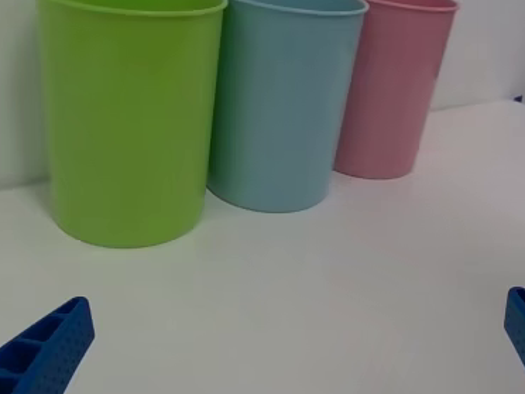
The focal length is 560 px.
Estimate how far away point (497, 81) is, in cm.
105.7
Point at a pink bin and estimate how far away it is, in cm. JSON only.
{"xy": [401, 47], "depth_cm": 63.9}
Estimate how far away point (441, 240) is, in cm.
60.9
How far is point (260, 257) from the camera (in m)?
0.54
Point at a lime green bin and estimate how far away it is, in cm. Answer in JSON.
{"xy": [129, 91], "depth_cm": 45.2}
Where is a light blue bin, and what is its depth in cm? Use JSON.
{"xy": [284, 79], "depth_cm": 54.4}
